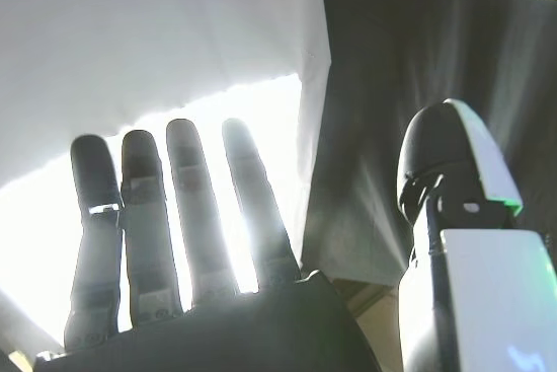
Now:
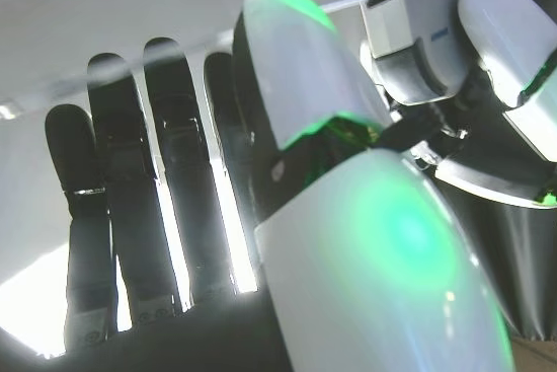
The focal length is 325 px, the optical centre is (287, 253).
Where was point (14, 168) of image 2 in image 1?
[13, 84]
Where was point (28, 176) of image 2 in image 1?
[25, 94]
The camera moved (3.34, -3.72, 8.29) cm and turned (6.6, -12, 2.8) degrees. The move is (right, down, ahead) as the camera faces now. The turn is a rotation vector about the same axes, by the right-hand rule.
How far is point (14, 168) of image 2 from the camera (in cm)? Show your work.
Match in image 1: (13, 84)
Lens distortion: too large to triangulate
Depth ≈ 25.4 cm
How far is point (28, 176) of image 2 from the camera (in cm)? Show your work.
Match in image 1: (25, 94)
Lens distortion: too large to triangulate
Depth ≈ 26.1 cm
